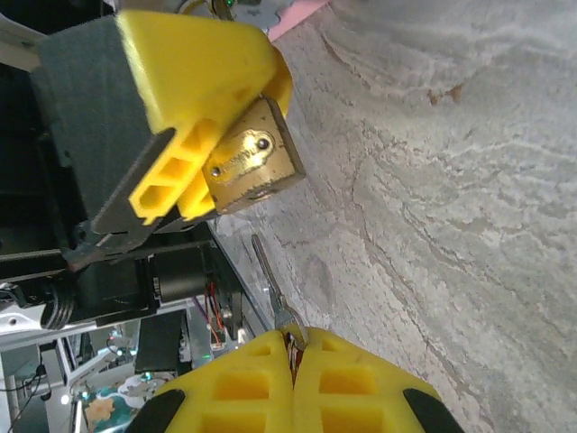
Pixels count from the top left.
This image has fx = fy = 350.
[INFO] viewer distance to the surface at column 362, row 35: 4.8 inches
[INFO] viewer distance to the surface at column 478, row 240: 3.6 inches
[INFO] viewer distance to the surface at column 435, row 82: 3.8 inches
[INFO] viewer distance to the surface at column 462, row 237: 3.8 inches
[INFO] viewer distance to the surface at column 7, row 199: 4.2 inches
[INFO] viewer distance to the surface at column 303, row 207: 7.2 inches
